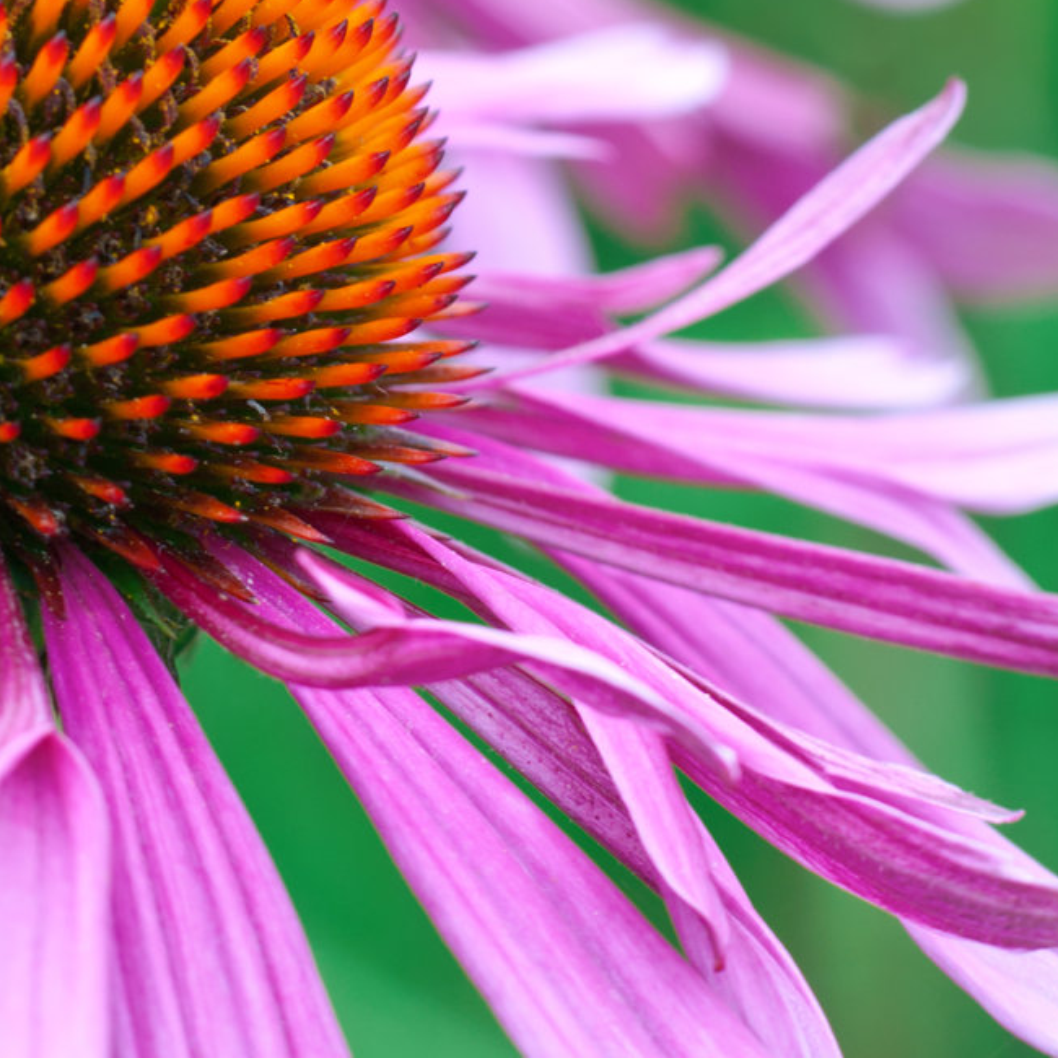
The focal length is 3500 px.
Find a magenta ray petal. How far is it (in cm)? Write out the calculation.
Position in the image: (419, 648)
Opposite edges: (165, 591), (730, 754)
Size in pixels = sqrt((730 - 165)^2 + (754 - 591)^2) = 588 px
Real size ≈ 1.9 cm
Distance = focal length * real size / size in pixels = 3500 * 1.9 / 588 = 11.3 cm
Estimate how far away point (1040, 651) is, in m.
0.121
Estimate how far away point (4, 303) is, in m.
0.124
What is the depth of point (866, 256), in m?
0.212
